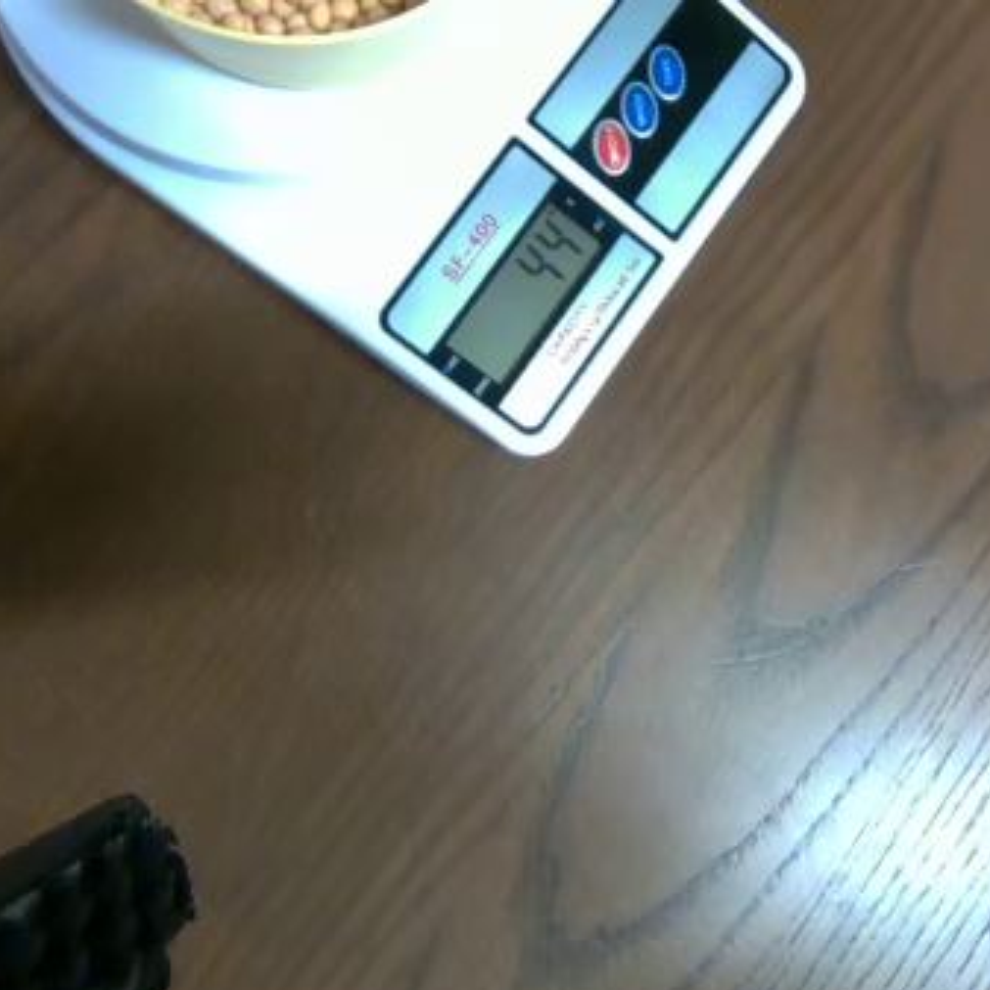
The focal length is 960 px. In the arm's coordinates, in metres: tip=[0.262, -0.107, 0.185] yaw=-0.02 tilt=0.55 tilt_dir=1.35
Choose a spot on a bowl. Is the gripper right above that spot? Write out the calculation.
Bowl: at (330, 60)
Spot straight below the gripper: (518, 692)
Error right in the image ≈ -0.050 m
Error up in the image ≈ 0.153 m
Image right, in the arm's axes = (cos(yaw), sin(yaw)) = (cos(-0.02), sin(-0.02)) = (1.000, -0.020)
Image up, in the arm's axes = (-sin(yaw), cos(yaw)) = (0.020, 1.000)
Move = error right × image right + error up × image up = -0.050 × (1.000, -0.020) + 0.153 × (0.020, 1.000) = (-0.047, 0.154) m
Target = tip + move = (0.262, -0.107) + (-0.047, 0.154) = (0.215, 0.047) m
Length of the move = √((-0.047)² + 0.154²) = 0.161 m
Lined up (within 0.02 m)? 0.161 ≥ 0.02, so no
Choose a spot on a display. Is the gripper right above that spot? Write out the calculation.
Display: at (550, 254)
Spot straight below the gripper: (518, 692)
Error right in the image ≈ 0.006 m
Error up in the image ≈ 0.128 m
Image right, in the arm's axes = (cos(yaw), sin(yaw)) = (cos(-0.02), sin(-0.02)) = (1.000, -0.020)
Image up, in the arm's axes = (-sin(yaw), cos(yaw)) = (0.020, 1.000)
Move = error right × image right + error up × image up = 0.006 × (1.000, -0.020) + 0.128 × (0.020, 1.000) = (0.009, 0.128) m
Target = tip + move = (0.262, -0.107) + (0.009, 0.128) = (0.271, 0.021) m
Length of the move = √(0.009² + 0.128²) = 0.128 m
Lined up (within 0.02 m)? 0.128 ≥ 0.02, so no
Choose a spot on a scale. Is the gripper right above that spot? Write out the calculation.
Scale: at (480, 201)
Spot straight below the gripper: (518, 692)
Error right in the image ≈ -0.015 m
Error up in the image ≈ 0.141 m
Image right, in the arm's axes = (cos(yaw), sin(yaw)) = (cos(-0.02), sin(-0.02)) = (1.000, -0.020)
Image up, in the arm's axes = (-sin(yaw), cos(yaw)) = (0.020, 1.000)
Move = error right × image right + error up × image up = -0.015 × (1.000, -0.020) + 0.141 × (0.020, 1.000) = (-0.012, 0.141) m
Target = tip + move = (0.262, -0.107) + (-0.012, 0.141) = (0.250, 0.034) m
Length of the move = √((-0.012)² + 0.141²) = 0.142 m
Lined up (within 0.02 m)? 0.142 ≥ 0.02, so no
